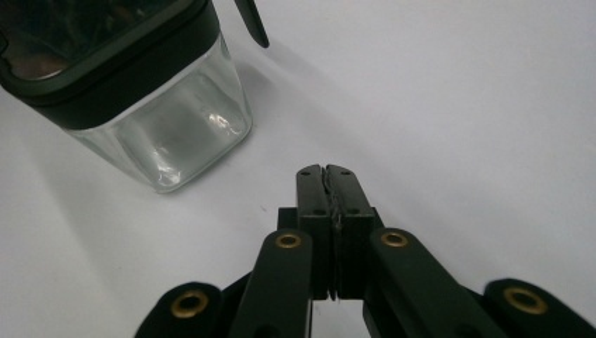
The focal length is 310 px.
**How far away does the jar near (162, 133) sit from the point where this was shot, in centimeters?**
18.1cm

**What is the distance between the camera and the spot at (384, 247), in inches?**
2.7in

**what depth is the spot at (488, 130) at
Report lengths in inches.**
6.6in

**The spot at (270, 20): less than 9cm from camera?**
No

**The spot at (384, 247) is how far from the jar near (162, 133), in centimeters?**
15.6cm

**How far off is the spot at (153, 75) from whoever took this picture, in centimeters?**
10.4cm

